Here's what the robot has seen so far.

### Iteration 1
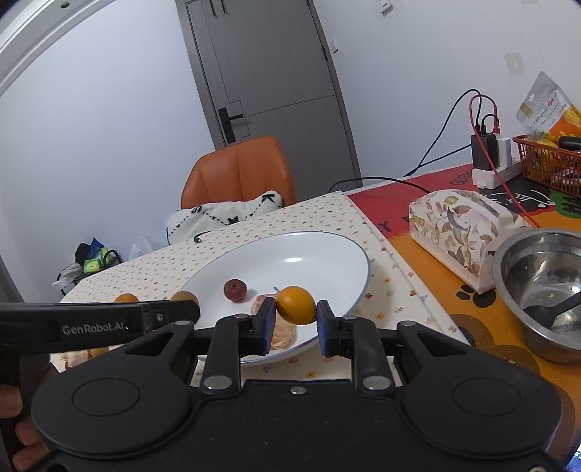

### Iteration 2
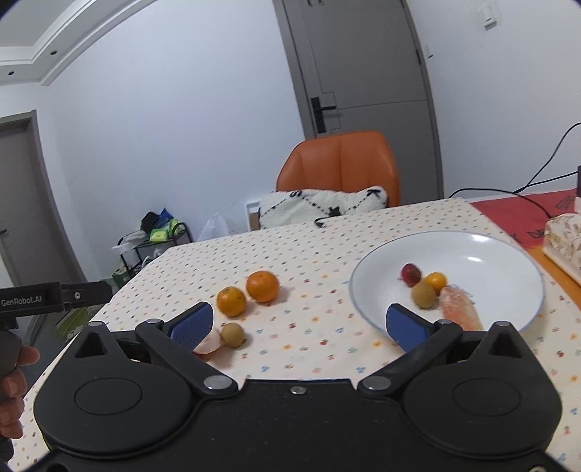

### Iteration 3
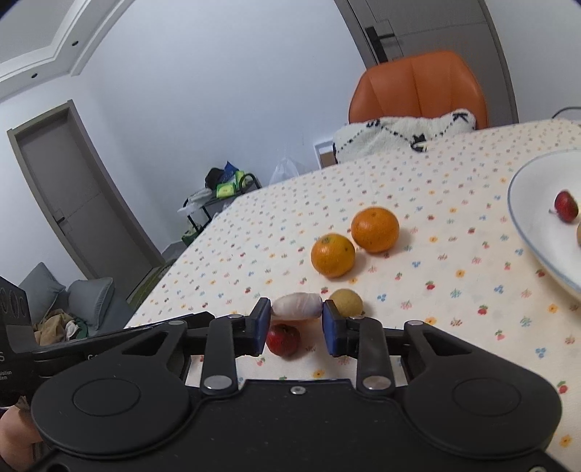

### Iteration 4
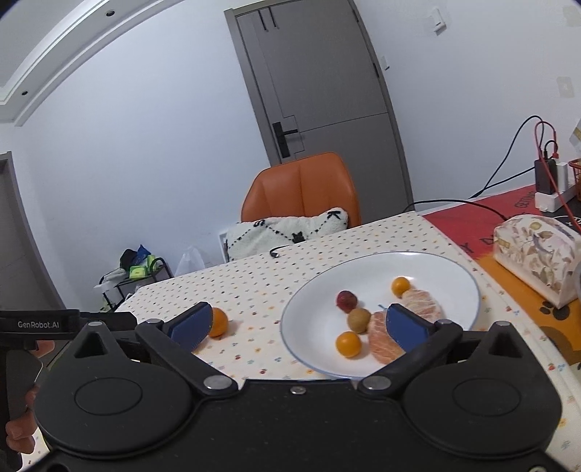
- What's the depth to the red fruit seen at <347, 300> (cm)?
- 30.6 cm
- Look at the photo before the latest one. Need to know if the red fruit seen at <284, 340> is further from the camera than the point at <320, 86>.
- no
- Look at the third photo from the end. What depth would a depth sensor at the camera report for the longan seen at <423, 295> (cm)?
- 24.8 cm
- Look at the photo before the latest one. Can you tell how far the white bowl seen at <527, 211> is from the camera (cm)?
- 15.4 cm
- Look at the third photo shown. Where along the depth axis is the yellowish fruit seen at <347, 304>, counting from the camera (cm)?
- 18.1 cm
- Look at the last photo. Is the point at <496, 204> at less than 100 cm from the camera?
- yes
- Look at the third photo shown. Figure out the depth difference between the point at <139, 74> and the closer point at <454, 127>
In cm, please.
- 104.5 cm
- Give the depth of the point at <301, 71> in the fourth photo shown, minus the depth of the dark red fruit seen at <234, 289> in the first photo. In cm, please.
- 124.1 cm
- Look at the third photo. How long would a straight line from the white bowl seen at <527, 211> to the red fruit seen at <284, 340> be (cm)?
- 21.0 cm
